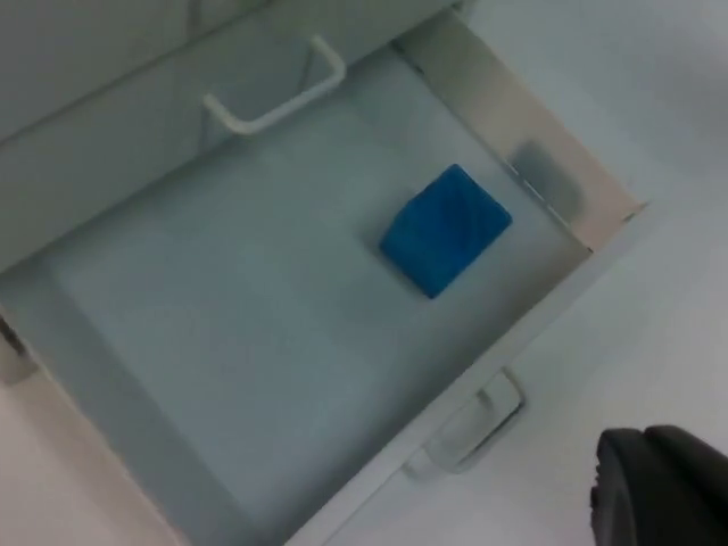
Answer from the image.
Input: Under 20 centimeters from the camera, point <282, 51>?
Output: no
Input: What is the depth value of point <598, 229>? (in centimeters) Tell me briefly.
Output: Close to 45.3 centimeters.
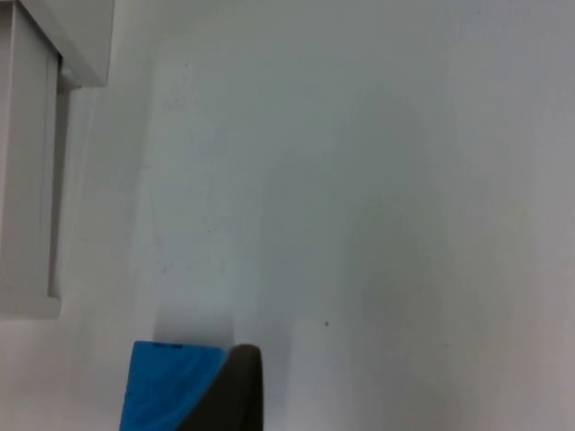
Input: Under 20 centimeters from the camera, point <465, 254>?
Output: no
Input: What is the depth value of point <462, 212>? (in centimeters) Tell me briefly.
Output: Close to 37.4 centimeters.
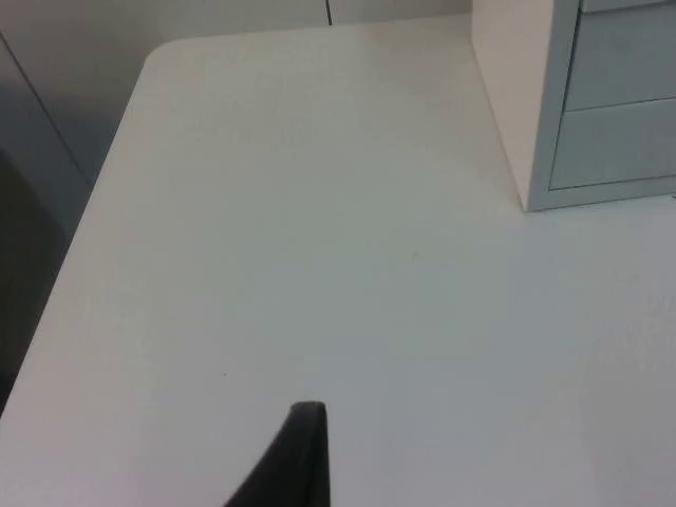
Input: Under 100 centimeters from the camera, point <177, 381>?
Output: yes
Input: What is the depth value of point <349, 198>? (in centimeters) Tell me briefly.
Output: Close to 56.9 centimeters.
